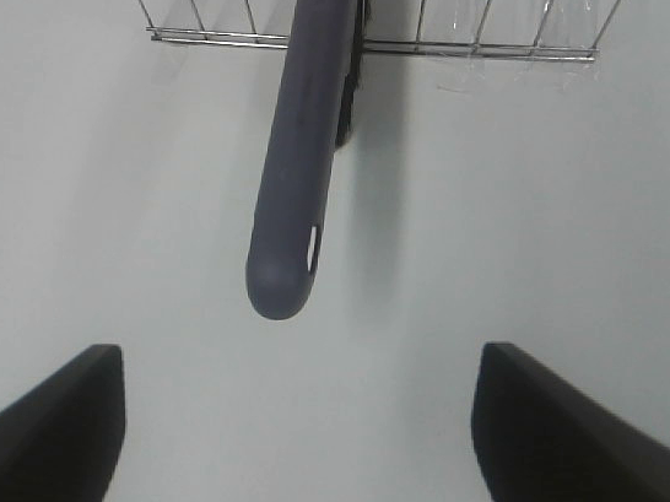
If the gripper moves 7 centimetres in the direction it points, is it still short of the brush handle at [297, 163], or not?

yes

